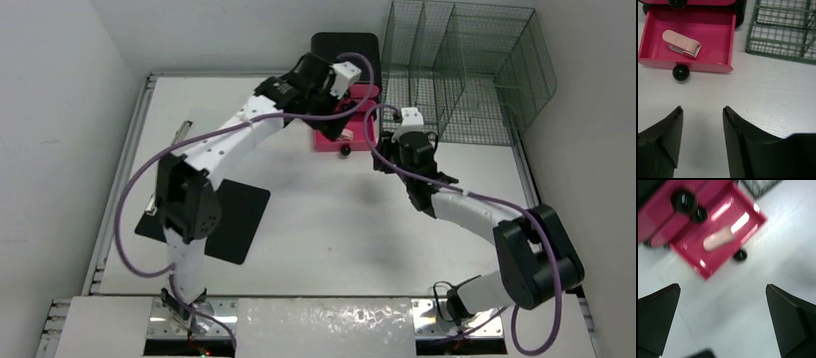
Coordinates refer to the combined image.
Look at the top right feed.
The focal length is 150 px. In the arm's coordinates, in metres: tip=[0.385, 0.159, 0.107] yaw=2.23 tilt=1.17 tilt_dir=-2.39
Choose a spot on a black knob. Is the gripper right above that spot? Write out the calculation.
Black knob: pixel (680, 73)
Spot straight below the gripper: (717, 120)
Offset right in the image ≈ -0.056 m
Offset up in the image ≈ 0.078 m
Image right, in the arm's axes = (cos(yaw), sin(yaw)) = (cos(2.23), sin(2.23)) = (-0.612, 0.790)
Image up, in the arm's axes = (-sin(yaw), cos(yaw)) = (-0.790, -0.612)
Move = offset right × image right + offset up × image up = -0.056 × (-0.612, 0.790) + 0.078 × (-0.790, -0.612) = (-0.027, -0.092) m
New position = tip + move = (0.385, 0.159) + (-0.027, -0.092) = (0.358, 0.067) m
Length of the move = √((-0.027)² + (-0.092)²) = 0.096 m
Lined up (within 0.02 m)? 0.096 ≥ 0.02, so no
